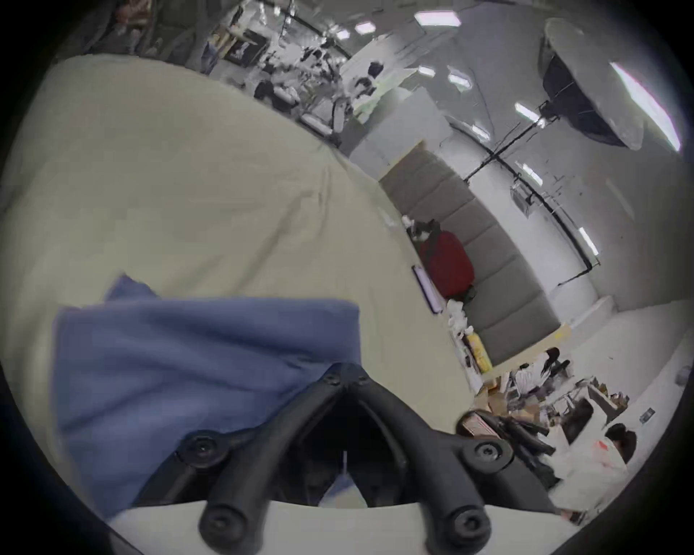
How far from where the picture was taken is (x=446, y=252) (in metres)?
0.69

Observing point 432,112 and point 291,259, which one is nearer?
point 291,259

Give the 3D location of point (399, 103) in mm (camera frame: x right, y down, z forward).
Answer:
(744, -2491, 2181)

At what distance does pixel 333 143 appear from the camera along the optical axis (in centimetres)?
241.6

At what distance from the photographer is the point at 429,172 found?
0.89 metres

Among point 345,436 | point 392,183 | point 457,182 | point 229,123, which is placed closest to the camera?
point 345,436

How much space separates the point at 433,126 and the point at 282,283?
137.40 inches

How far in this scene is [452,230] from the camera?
31.16 inches

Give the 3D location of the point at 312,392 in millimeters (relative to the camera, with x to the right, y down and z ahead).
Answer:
(-15, 49, 79)

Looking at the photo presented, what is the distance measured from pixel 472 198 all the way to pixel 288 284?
870mm

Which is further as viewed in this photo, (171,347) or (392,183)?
(392,183)

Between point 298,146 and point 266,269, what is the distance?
497 millimetres

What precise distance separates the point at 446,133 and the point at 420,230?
302.1 cm

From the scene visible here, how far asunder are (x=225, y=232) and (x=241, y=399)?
15.9cm

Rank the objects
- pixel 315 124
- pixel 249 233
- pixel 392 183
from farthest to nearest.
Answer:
pixel 315 124 > pixel 392 183 > pixel 249 233

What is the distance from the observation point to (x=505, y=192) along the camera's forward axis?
4.46 metres

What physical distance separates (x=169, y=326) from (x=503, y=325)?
2.848 feet

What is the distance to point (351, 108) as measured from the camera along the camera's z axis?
2237 millimetres

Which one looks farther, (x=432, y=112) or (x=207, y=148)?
(x=432, y=112)

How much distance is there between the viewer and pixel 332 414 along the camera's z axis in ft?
0.25

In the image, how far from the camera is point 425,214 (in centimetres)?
88.7

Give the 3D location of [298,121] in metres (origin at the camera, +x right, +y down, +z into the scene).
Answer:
(-0.653, -2.079, 2.164)

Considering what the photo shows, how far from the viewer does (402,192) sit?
98.5cm
